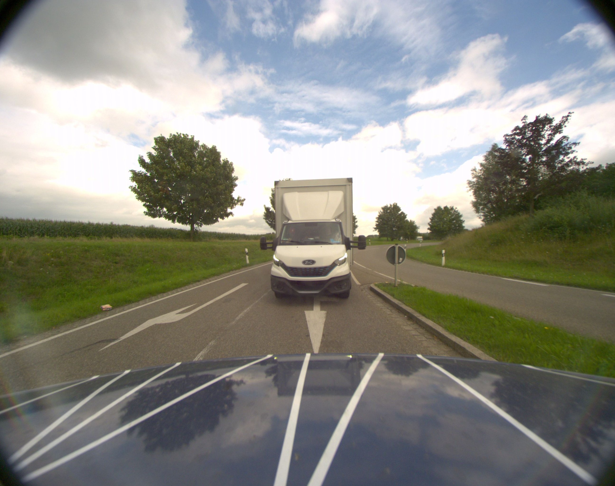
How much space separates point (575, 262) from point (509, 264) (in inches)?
104

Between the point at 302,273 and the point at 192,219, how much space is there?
20729mm

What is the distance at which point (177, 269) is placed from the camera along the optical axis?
34.9 feet

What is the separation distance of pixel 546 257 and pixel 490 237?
14.2ft

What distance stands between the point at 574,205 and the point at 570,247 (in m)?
5.35

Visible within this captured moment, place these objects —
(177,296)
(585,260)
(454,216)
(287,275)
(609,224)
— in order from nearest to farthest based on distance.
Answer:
(287,275)
(177,296)
(585,260)
(609,224)
(454,216)

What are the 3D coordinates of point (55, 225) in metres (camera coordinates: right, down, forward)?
(-24.40, -1.97, 20.85)

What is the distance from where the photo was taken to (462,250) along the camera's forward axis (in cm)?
1930

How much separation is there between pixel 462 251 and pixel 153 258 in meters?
22.7

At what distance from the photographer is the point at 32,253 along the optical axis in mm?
7026

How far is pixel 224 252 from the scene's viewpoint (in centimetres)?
1558

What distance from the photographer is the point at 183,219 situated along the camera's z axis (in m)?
21.3

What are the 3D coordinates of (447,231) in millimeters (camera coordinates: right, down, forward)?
(42959, -4309, 67004)

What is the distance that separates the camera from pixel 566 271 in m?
10.9

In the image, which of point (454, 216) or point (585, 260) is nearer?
point (585, 260)

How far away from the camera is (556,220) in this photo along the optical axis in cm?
1344

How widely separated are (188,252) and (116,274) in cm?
483

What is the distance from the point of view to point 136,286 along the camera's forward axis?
26.1 ft

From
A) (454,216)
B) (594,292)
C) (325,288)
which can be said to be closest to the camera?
(325,288)

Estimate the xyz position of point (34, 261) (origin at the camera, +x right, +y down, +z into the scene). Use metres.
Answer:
(-8.57, 0.51, 6.74)

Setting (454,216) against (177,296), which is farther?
(454,216)

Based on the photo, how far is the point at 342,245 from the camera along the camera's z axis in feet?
20.3

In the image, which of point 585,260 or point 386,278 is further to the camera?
point 585,260
